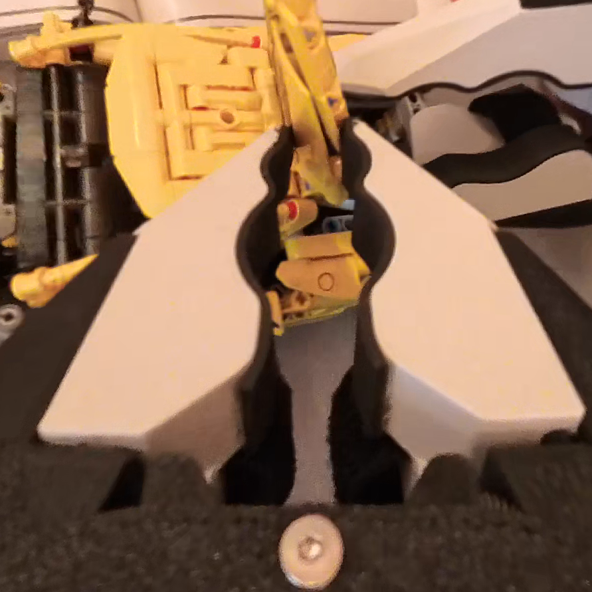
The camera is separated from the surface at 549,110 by 18.3 centimeters.
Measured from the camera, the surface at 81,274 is 8.9 centimeters away.
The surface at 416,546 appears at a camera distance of 5.6 centimeters.
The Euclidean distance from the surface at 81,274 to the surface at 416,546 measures 6.2 centimeters.
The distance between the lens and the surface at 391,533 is 5.7 centimeters.
